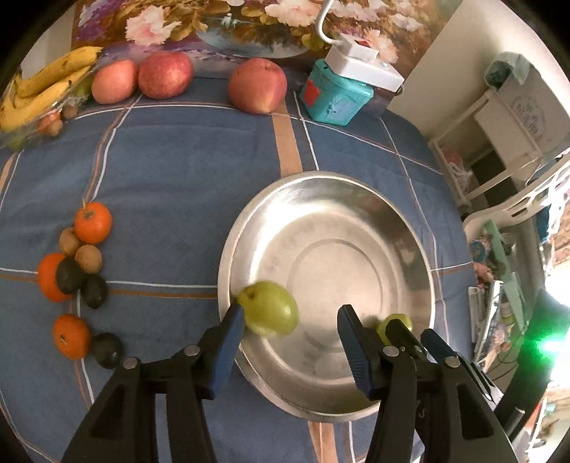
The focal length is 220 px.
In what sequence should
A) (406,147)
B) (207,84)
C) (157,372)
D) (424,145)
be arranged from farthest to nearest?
(424,145)
(406,147)
(207,84)
(157,372)

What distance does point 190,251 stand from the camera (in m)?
0.167

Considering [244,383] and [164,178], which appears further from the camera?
[164,178]

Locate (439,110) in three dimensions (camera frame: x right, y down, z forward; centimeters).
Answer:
(39.8, -36.8, 38.4)

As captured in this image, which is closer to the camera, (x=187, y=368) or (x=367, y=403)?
(x=187, y=368)

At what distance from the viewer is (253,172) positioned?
0.204m

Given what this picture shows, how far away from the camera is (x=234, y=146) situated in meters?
0.207

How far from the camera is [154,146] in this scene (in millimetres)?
176

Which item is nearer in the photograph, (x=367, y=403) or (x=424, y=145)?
(x=367, y=403)

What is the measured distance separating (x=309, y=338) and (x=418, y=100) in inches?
22.57

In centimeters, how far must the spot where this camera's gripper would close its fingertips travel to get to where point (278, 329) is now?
1.8

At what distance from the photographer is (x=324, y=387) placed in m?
0.166

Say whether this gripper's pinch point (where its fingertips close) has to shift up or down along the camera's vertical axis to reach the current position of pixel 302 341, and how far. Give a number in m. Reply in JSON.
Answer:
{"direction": "down", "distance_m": 0.044}

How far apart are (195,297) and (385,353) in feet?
0.460

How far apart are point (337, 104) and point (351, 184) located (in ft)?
0.455

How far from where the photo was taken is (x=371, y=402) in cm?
15.3

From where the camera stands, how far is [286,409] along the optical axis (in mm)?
125

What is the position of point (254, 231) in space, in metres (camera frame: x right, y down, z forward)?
(-0.027, -0.014, 0.173)

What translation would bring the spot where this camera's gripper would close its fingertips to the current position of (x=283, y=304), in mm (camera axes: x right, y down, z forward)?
(-3, -1, 3)

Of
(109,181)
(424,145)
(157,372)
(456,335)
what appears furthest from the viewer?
(424,145)

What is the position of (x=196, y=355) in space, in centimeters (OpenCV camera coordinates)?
(-3.5, 4.0, 7.1)

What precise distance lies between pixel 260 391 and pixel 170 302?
95 mm

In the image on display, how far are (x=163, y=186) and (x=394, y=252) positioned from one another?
0.850 feet

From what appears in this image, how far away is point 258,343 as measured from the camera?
0.157 m

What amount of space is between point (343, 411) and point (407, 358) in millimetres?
118

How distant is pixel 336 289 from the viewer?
206 mm

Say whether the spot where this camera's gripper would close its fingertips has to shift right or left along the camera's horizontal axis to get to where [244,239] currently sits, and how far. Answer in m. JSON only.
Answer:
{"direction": "left", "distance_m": 0.032}
